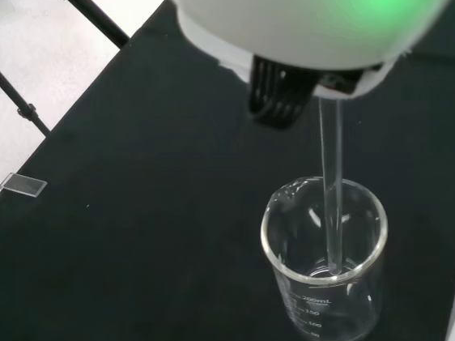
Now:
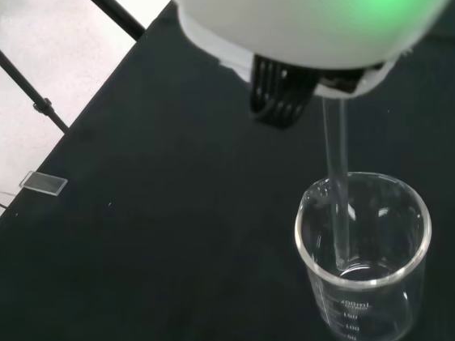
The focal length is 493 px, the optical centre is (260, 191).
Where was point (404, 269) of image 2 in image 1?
[361, 266]
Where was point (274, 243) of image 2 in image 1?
[247, 246]
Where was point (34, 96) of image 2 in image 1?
[18, 102]
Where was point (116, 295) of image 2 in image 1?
[91, 294]
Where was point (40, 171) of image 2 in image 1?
[20, 173]
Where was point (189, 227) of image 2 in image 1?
[165, 229]
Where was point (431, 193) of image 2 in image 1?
[397, 202]
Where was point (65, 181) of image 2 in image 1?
[44, 183]
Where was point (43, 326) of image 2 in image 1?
[18, 323]
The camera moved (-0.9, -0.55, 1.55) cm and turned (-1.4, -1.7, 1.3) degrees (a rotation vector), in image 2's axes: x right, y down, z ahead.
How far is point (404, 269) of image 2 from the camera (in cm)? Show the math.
Match in image 1: (361, 266)
Lens distortion: small
Without the rotation = (361, 266) rotated by (1.4, 1.7, -1.3) degrees = (378, 252)
Shift in x = 378 - 404 = -26 px
Pixels from centre = 378 - 260 = 118 px
Depth = (focal length · move right - pixels from centre · move ahead) / shift = (493 · (-0.9) - 118 · 1.55) / (-26) = (-443.7 - 182.9) / (-26) = -626.6 / (-26) = 24.1 cm
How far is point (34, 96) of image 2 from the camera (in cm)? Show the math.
Match in image 1: (18, 102)
Lens distortion: small
Without the rotation = (18, 102) rotated by (1.4, 1.7, -1.3) degrees = (33, 96)
Shift in x = 33 - 34 = -1 px, too small to triangulate
Estimated depth ≈ 107.8 cm
